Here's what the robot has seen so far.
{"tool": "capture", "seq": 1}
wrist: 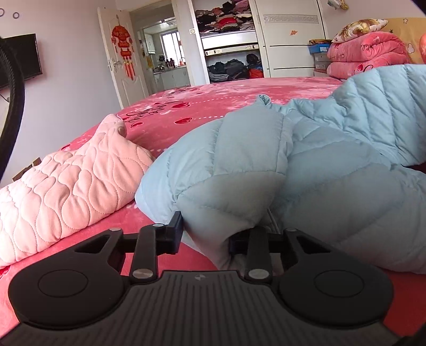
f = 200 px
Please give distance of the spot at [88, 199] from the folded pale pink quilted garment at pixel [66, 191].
4.4 cm

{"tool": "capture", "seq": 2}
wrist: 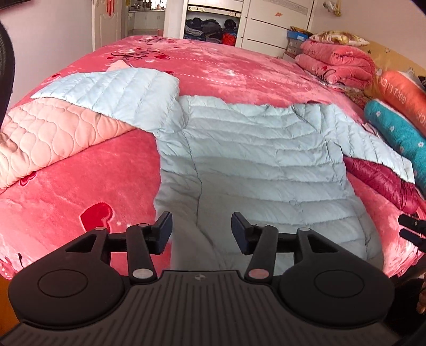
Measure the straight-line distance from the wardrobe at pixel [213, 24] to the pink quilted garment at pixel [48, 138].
261.9 cm

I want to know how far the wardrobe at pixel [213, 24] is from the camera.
208.1 cm

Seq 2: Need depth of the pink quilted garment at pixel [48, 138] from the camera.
26.5 cm

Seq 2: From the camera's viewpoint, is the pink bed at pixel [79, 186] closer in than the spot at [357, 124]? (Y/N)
Y

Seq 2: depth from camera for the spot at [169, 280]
5.7 cm

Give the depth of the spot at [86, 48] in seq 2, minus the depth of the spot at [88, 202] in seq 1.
149.4 cm

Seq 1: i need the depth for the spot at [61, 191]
25.4 cm

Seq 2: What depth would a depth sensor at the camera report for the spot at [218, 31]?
211.7 cm

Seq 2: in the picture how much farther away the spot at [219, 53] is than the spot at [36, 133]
75.7 cm

